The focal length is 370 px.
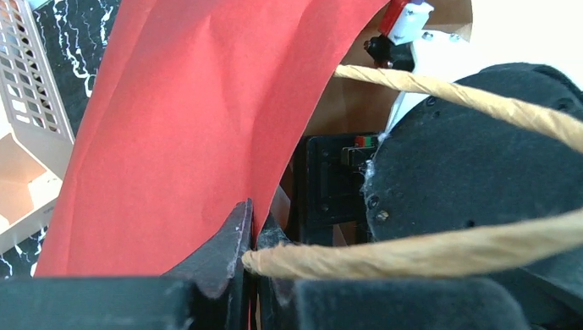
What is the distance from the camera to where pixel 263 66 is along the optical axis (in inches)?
6.52

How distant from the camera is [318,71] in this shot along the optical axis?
14.2cm

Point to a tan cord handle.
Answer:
(431, 244)

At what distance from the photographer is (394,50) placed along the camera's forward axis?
0.192 m

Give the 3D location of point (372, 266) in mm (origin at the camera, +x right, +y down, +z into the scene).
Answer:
(15, 19, 70)

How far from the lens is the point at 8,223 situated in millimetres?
368

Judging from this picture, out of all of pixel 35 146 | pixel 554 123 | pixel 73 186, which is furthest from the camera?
pixel 35 146

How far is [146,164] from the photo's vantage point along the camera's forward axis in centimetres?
19.7

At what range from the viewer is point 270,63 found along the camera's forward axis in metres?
0.164

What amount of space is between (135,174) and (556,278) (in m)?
0.189

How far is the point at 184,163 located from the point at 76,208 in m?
0.111

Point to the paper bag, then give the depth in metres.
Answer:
(195, 89), 0.182 metres

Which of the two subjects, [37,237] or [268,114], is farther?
[37,237]

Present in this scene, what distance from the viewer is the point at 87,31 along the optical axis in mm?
448

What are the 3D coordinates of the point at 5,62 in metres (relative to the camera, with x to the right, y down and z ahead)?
(-0.322, -0.116, 0.381)

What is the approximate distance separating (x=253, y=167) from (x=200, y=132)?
44mm

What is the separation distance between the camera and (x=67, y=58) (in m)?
0.447

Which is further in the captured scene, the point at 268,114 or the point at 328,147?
the point at 328,147

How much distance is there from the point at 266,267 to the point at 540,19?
36.4 centimetres
